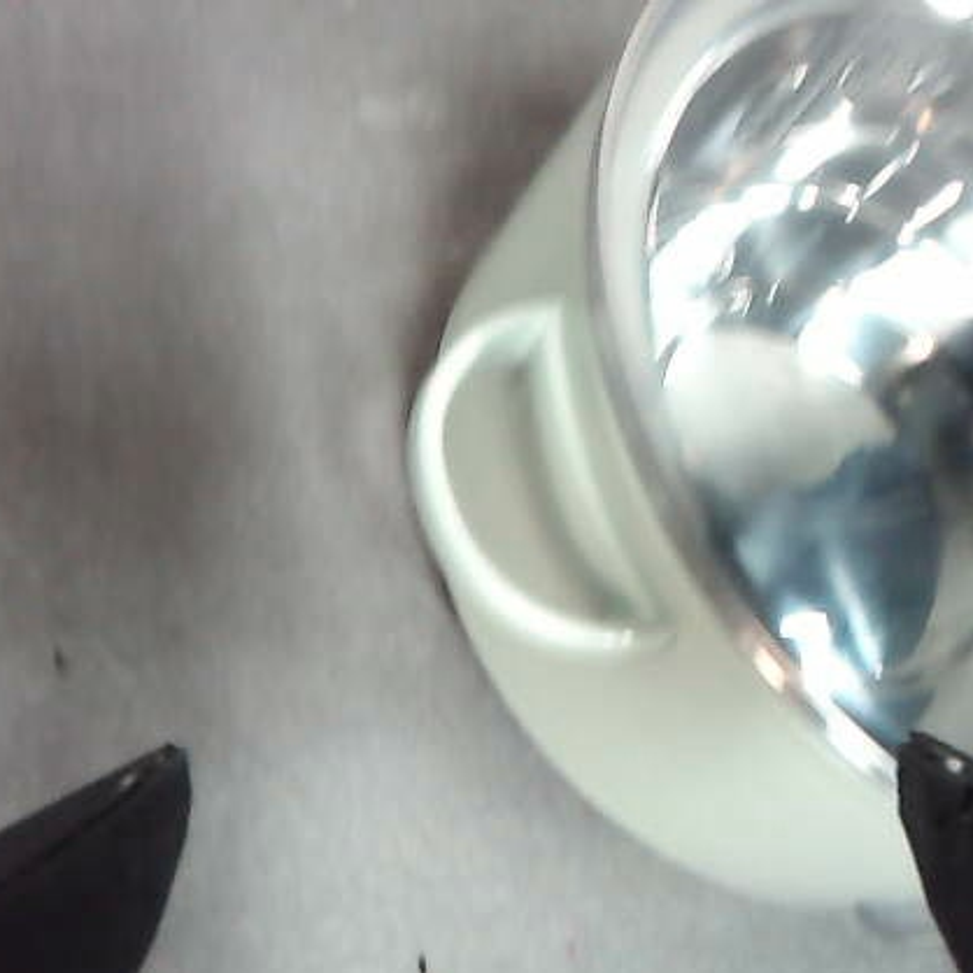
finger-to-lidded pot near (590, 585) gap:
8 centimeters.
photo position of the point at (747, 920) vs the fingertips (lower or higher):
Lower.
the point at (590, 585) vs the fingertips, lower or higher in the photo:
Higher.
